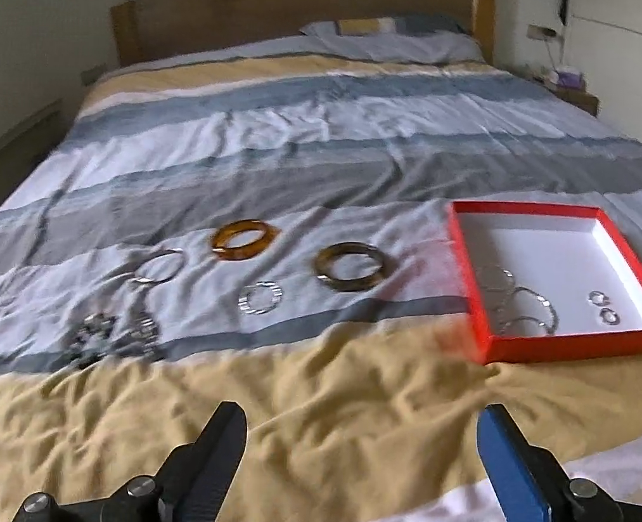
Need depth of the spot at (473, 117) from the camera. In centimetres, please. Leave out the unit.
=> 80.6
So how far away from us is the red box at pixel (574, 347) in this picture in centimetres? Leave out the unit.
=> 27.3
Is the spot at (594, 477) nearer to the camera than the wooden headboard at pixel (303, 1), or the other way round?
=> spot at (594, 477)
